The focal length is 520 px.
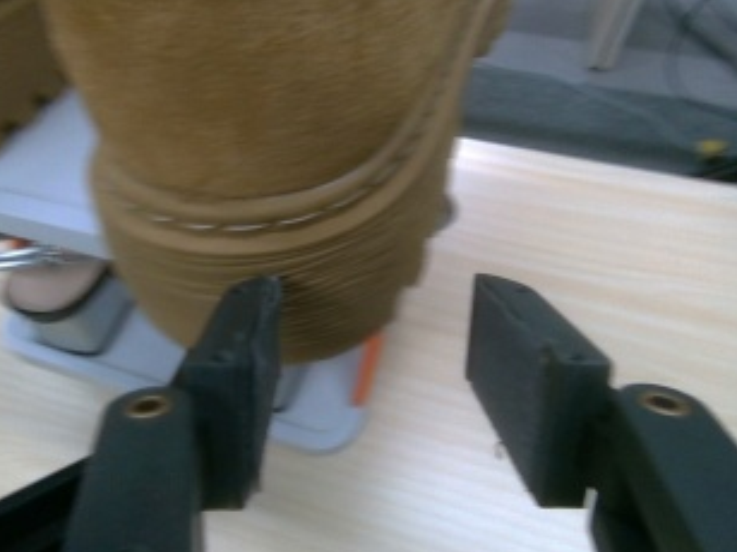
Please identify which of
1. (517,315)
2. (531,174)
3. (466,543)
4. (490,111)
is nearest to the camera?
(517,315)

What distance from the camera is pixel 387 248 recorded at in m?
0.145

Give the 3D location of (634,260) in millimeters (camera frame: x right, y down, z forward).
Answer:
(185, -11, 380)

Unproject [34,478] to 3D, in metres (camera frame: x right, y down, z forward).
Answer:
(-0.189, 0.115, 0.279)

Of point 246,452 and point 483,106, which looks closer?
point 246,452

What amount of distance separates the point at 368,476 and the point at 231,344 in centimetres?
23.8

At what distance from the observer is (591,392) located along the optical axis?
0.074m

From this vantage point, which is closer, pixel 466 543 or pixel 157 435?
pixel 157 435

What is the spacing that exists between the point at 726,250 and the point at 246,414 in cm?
41.5

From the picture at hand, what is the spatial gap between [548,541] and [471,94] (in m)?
1.430

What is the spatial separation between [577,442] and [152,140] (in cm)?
10.2

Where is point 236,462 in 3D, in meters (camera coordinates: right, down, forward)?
(-0.019, 0.026, 0.073)

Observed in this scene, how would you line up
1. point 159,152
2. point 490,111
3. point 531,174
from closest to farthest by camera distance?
1. point 159,152
2. point 531,174
3. point 490,111

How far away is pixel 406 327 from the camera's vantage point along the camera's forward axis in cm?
34.2

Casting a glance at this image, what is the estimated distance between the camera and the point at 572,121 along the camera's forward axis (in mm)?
1479

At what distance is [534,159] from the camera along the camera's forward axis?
0.431 meters

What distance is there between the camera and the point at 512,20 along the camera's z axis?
176.1cm

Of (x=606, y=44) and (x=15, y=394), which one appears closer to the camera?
(x=15, y=394)

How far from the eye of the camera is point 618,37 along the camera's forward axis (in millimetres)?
1555

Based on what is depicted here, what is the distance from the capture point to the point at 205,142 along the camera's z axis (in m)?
0.113

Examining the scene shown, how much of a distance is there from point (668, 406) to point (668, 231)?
37.3 cm

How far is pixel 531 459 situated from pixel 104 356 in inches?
11.74

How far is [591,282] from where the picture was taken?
36.8 cm
